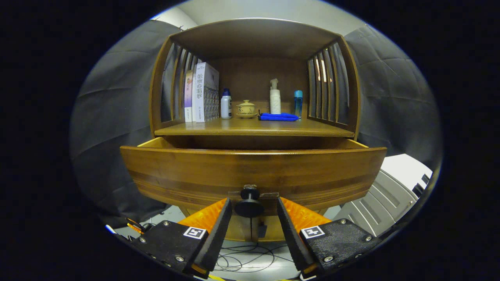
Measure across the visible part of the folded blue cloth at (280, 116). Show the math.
Physical size: about 13.8 cm
Opposite edges: (259, 116), (299, 116)
Size in the image = 299 - 259 = 40 px
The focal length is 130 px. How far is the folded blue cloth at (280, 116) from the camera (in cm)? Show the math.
Distance = focal length * physical size / size in the image = 130 * 13.8 / 40 = 44.9 cm
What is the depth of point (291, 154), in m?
0.132
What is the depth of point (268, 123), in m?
0.360
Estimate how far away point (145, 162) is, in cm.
14.1
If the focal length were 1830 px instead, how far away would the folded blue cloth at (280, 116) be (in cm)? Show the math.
Distance = focal length * physical size / size in the image = 1830 * 13.8 / 40 = 631.4 cm
